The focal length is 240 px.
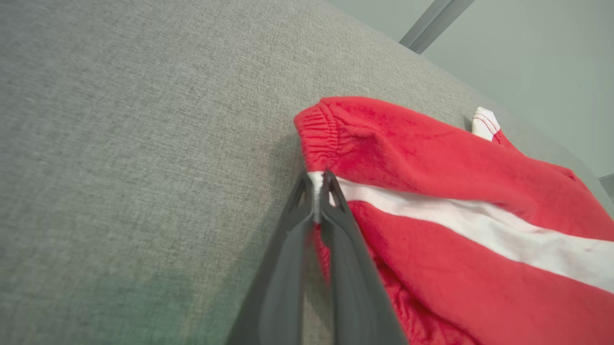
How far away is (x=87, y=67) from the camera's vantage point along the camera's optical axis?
106 mm

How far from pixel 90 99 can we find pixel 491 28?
2.349 ft

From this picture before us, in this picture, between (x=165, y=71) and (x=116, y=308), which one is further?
(x=165, y=71)

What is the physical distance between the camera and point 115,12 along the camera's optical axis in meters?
0.126

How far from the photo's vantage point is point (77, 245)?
7.9cm

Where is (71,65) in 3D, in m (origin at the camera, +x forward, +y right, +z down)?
(0.104, -0.109, -0.046)

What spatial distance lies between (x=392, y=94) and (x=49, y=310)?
0.230 metres

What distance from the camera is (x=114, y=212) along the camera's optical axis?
0.288ft

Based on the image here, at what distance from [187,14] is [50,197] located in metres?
0.127

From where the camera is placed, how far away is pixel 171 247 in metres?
0.090

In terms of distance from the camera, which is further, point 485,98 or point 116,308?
point 485,98

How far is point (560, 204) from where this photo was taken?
14.4 cm

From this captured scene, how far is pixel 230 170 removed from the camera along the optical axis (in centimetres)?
11.2

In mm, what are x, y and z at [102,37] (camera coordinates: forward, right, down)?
(116, -105, -66)

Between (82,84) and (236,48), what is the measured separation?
0.274 feet

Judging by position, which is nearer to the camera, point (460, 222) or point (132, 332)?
point (132, 332)

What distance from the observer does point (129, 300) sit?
0.260 ft
